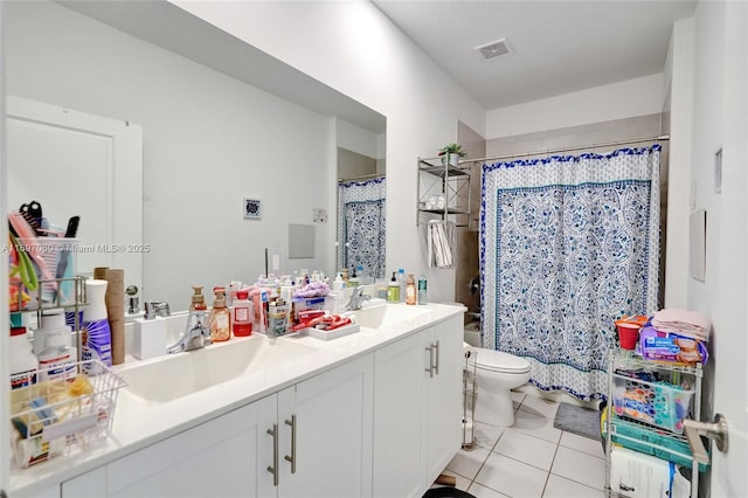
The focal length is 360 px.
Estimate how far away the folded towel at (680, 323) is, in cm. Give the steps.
Edges: (652, 316), (711, 330)
Real span ~ 26.1 cm
Span in pixels = sqrt((711 - 652)**2 + (330 - 316)**2) = 61 px
Distance = focal length * real span / span in pixels = 360 * 26.1 / 61 = 154.0 cm
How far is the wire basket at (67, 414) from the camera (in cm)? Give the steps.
Edges: (10, 409), (114, 409)
Real span ~ 18.2 cm
Span in pixels = 114 - 10 = 104 px
Distance = focal length * real span / span in pixels = 360 * 18.2 / 104 = 63.0 cm
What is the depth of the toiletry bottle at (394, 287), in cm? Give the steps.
Edges: (393, 271), (393, 302)
Real span ~ 18.3 cm
Span in pixels = 302 - 271 = 31 px
Distance = focal length * real span / span in pixels = 360 * 18.3 / 31 = 212.5 cm
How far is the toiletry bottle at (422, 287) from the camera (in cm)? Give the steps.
Edges: (422, 273), (422, 304)
Real span ~ 18.4 cm
Span in pixels = 304 - 273 = 31 px
Distance = focal length * real span / span in pixels = 360 * 18.4 / 31 = 213.7 cm
